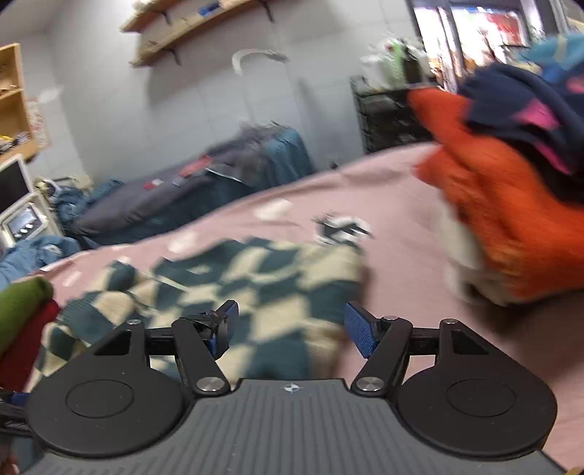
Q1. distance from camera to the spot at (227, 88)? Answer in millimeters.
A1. 1380

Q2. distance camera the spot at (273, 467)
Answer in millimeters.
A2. 33

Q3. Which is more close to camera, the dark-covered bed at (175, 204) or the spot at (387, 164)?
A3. spot at (387, 164)

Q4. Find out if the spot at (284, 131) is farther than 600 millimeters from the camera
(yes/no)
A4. Yes.

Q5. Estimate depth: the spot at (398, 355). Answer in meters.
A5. 0.067

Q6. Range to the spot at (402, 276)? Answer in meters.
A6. 0.243

